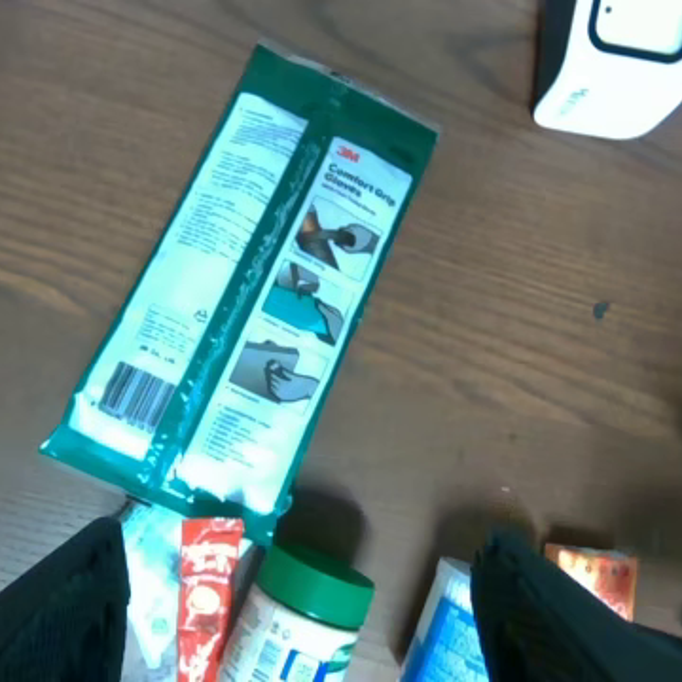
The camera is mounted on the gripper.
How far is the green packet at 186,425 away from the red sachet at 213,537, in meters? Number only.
0.064
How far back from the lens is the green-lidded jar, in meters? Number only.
0.321
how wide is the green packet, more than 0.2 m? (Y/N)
N
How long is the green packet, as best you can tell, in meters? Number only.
0.302
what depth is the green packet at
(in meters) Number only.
0.353
